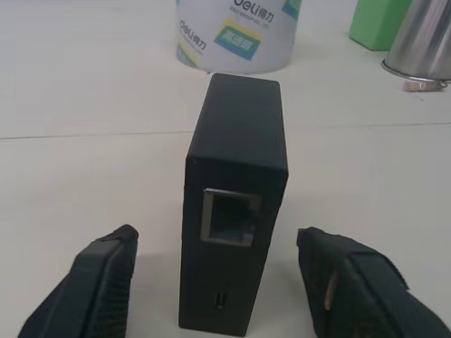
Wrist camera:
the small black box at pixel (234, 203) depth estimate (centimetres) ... 8
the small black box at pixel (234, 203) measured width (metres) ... 0.02
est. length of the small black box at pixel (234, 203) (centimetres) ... 8
